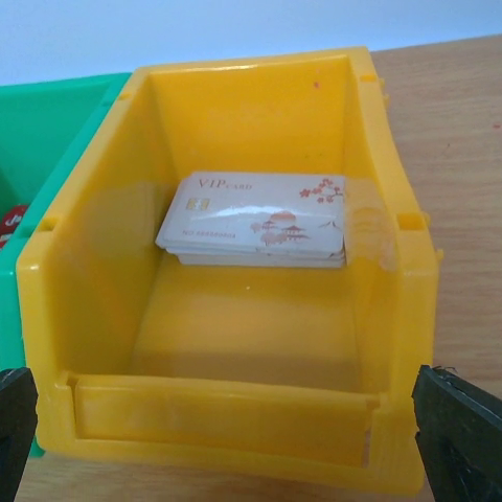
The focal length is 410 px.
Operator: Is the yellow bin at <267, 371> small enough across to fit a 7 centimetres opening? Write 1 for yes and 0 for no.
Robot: 0
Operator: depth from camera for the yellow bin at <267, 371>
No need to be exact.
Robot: Approximately 0.17 metres
